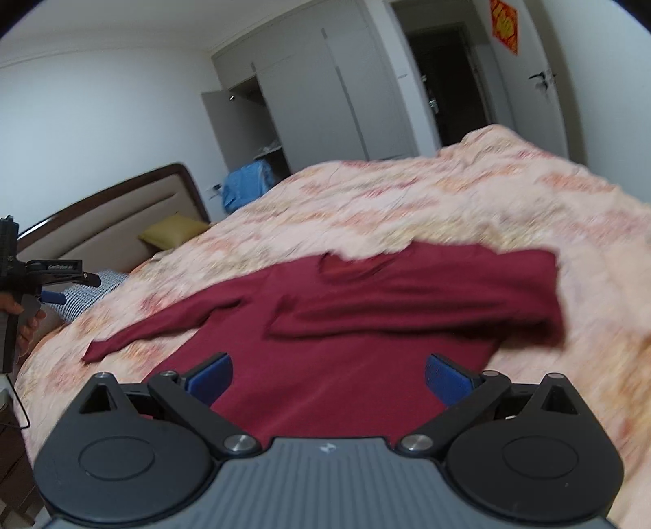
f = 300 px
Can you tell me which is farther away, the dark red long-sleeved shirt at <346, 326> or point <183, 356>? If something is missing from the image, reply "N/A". point <183, 356>
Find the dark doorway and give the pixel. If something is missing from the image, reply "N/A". <448, 77>
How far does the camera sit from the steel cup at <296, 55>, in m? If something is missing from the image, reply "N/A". N/A
